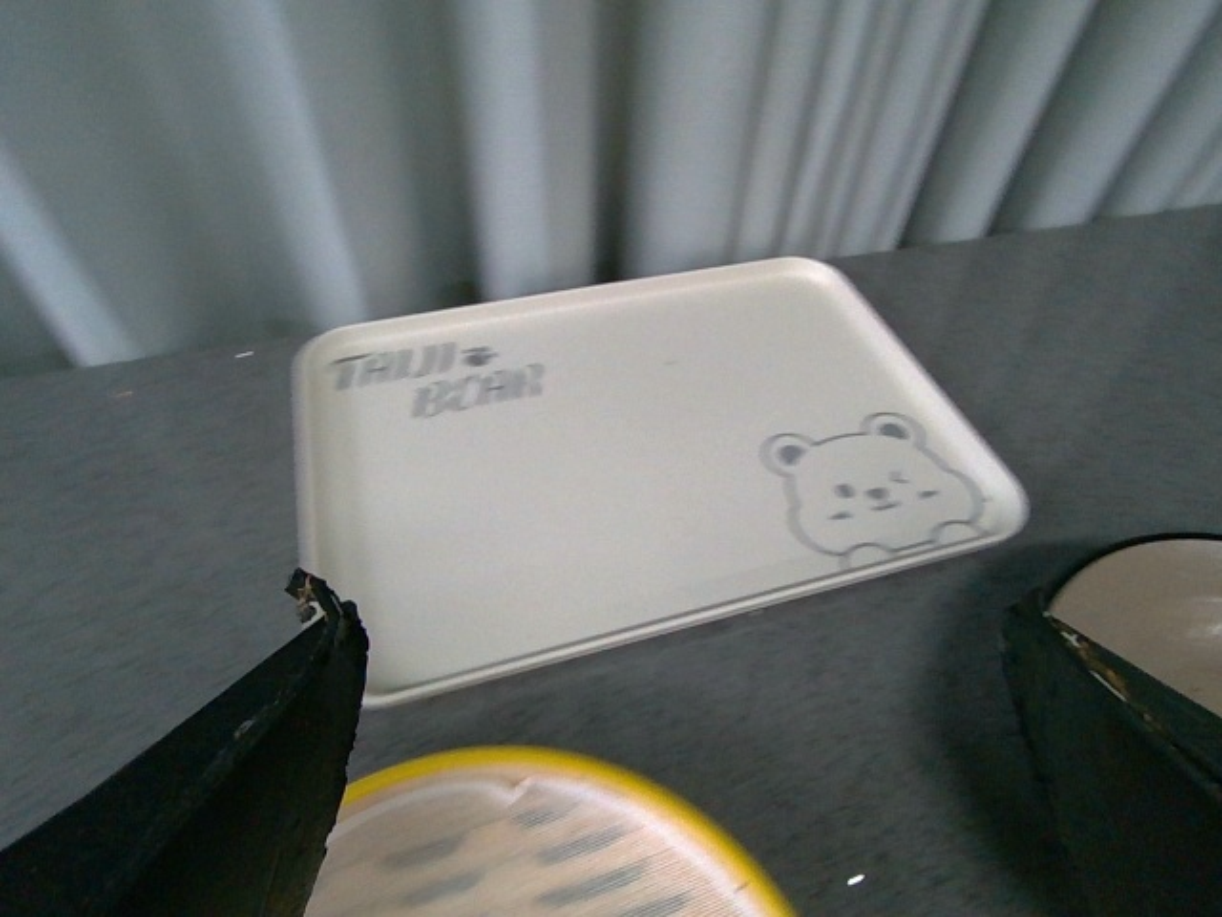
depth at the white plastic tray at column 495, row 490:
0.447 metres.
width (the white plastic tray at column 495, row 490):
0.393 metres.
